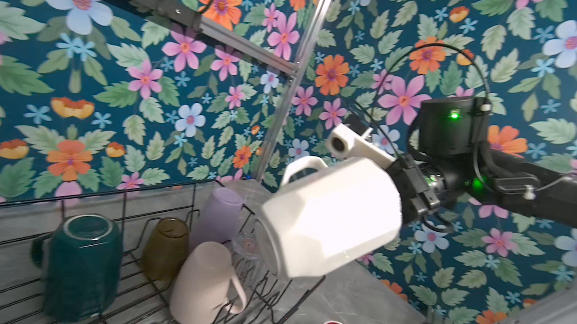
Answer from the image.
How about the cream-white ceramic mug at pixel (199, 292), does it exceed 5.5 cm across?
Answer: yes
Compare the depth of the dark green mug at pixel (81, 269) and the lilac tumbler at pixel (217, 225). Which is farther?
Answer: Farther: the lilac tumbler
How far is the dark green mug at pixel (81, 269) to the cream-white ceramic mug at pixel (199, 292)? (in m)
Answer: I'd say 0.142 m.
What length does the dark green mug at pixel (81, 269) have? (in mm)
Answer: 129 mm.
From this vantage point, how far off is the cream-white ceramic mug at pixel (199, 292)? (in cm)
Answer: It's about 36.1 cm away.
